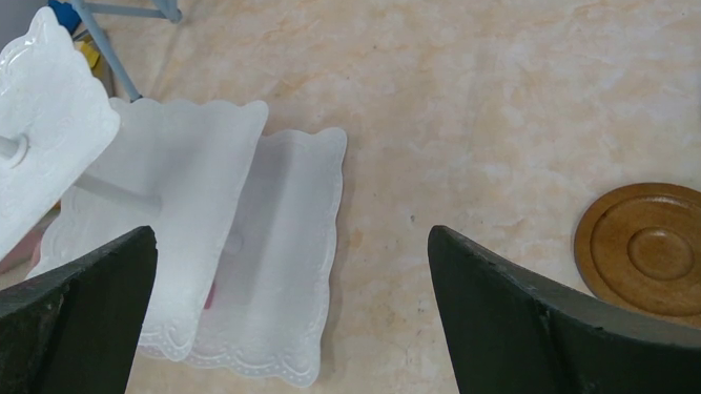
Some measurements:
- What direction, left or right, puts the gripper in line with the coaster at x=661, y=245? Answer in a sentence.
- Aligning the TCP with the coaster at x=661, y=245 requires a shift to the right.
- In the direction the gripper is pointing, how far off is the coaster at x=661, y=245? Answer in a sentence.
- In the gripper's forward direction, the gap from the tips to the coaster at x=661, y=245 measures 0.094 m.
